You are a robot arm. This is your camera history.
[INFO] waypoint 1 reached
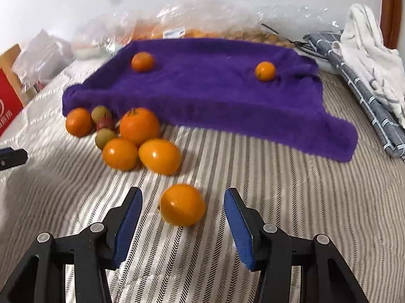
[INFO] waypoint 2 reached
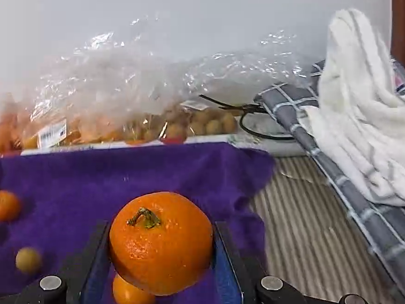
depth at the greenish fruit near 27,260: 0.237 meters
